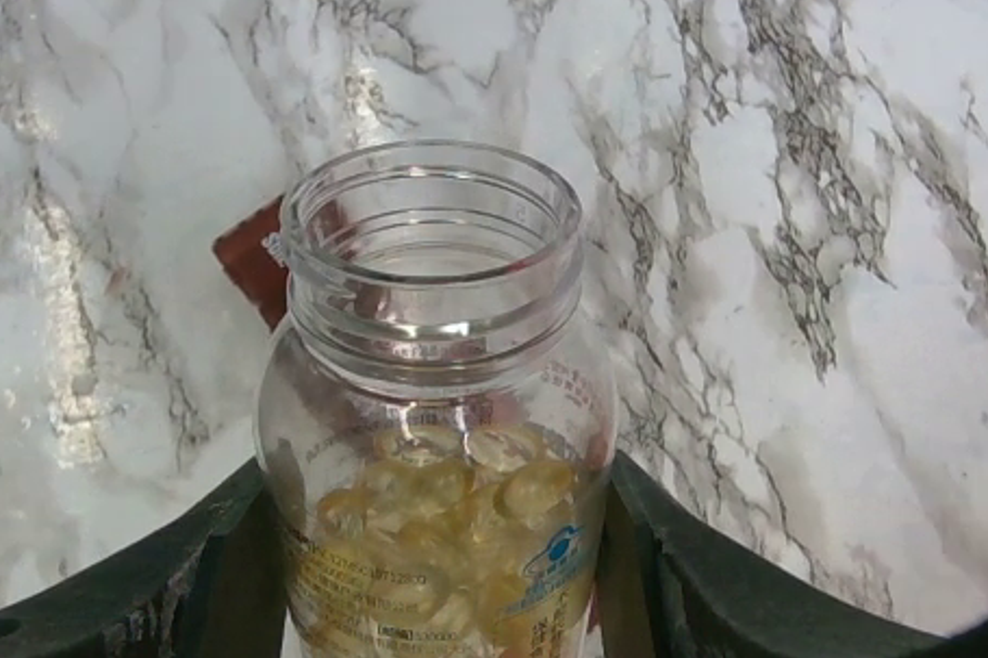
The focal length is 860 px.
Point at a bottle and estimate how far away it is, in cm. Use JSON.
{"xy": [437, 407], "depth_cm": 9.6}
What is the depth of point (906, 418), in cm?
37.5
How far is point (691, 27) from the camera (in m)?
0.385
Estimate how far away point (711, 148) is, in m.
0.378
